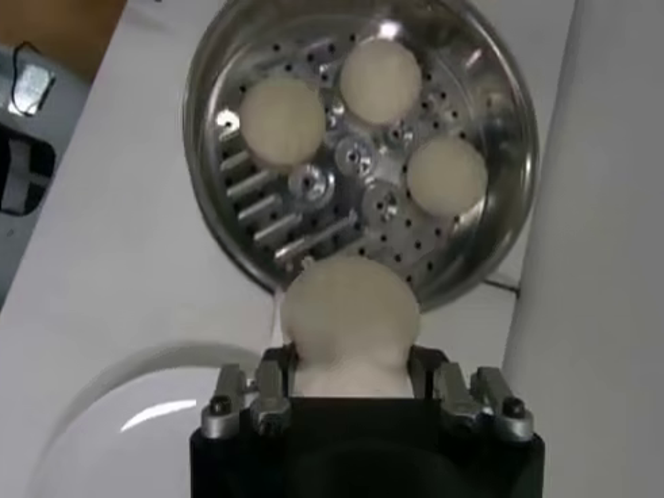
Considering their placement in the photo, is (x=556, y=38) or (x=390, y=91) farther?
(x=556, y=38)

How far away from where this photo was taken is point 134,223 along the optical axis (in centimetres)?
50.8

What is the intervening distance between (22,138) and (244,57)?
0.785 metres

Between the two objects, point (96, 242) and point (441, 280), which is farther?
point (96, 242)

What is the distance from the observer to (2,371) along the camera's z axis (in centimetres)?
46.2

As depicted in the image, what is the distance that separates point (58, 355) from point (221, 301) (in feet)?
0.591

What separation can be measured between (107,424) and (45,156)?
0.731 m

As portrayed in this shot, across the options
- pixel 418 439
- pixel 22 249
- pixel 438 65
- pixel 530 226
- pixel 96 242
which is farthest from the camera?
pixel 22 249

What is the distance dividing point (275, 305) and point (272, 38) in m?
0.289

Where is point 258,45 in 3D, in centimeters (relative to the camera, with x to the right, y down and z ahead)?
(-6.7, -18.7, 40.7)

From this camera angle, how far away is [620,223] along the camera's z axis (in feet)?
1.654

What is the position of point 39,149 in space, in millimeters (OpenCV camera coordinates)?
(-630, -214, 947)

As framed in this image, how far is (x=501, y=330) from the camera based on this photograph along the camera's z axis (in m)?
0.597

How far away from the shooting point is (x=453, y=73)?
44.5 centimetres

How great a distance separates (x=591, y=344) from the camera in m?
0.491

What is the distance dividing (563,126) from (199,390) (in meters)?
0.625

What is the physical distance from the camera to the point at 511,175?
406 mm

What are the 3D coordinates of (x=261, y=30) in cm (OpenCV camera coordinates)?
(-6.3, -19.7, 39.9)

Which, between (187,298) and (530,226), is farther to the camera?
(530,226)

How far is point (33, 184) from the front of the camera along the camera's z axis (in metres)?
0.934

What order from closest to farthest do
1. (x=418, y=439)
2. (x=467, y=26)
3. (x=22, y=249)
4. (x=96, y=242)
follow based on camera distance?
(x=418, y=439) → (x=467, y=26) → (x=96, y=242) → (x=22, y=249)

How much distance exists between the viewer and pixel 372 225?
42.1 cm

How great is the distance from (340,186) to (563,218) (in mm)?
357
